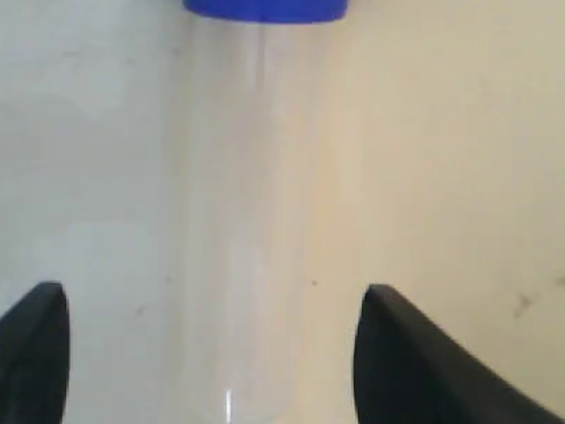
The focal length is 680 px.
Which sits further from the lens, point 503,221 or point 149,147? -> point 149,147
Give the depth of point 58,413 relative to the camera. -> about 4.0 inches
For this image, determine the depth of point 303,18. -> about 5.1 inches
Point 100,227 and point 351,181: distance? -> about 2.2 inches
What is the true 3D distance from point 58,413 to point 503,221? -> about 3.1 inches
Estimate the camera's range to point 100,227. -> about 5.8 inches
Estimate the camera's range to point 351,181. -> about 6.1 inches
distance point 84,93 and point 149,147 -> about 0.7 inches
